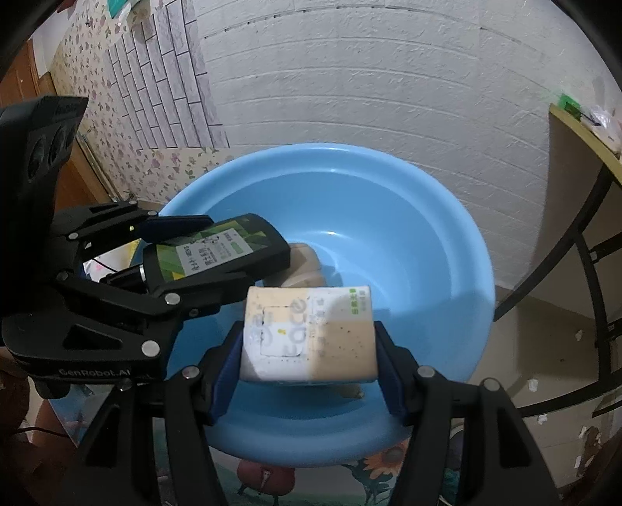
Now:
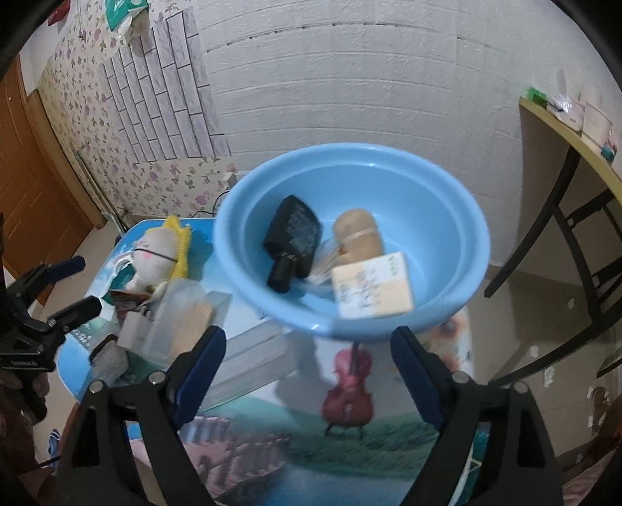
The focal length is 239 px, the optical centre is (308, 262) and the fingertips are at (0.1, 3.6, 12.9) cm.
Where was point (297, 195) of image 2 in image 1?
[257, 204]
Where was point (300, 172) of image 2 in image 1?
[261, 178]
